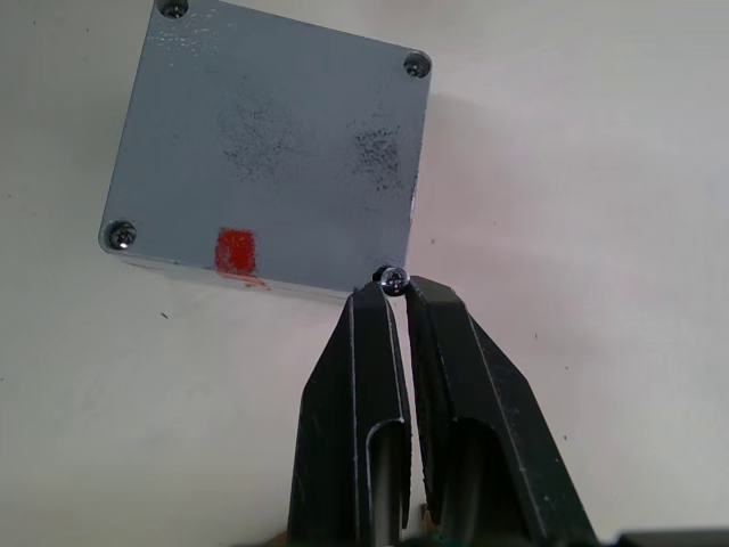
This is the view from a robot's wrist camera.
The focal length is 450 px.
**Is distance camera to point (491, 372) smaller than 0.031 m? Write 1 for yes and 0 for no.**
0

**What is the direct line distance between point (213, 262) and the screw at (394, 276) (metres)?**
0.046 m

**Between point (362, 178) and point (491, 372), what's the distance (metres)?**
0.070 m

